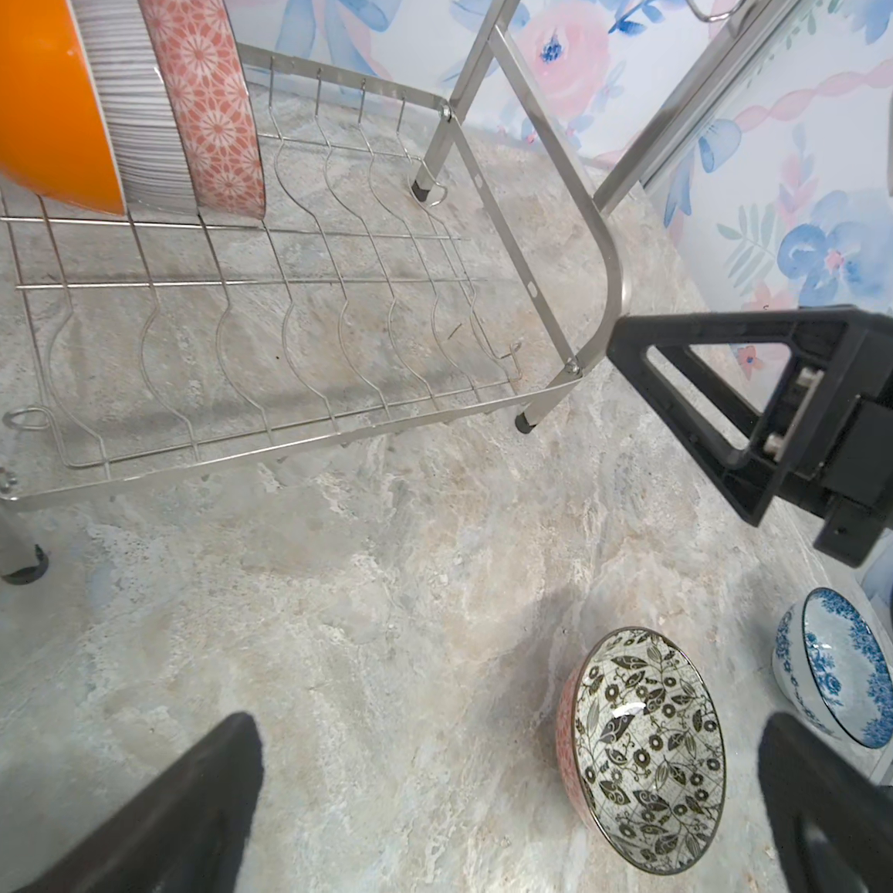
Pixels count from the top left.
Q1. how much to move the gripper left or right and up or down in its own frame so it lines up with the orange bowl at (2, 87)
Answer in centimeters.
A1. left: 19.1; up: 11.2

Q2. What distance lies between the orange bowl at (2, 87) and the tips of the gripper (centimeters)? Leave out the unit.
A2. 28.0

